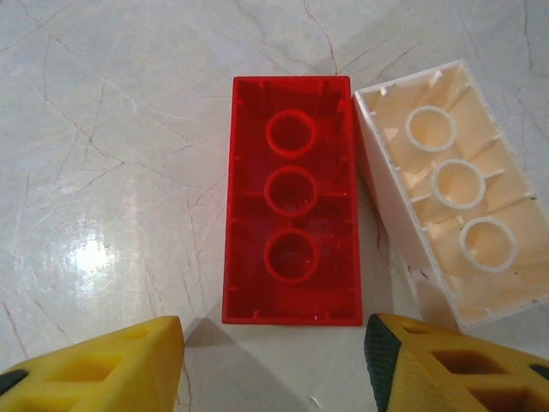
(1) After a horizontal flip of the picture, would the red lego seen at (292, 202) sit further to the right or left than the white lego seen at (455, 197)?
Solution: Right
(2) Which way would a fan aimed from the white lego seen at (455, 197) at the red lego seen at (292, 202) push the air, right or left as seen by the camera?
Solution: Left
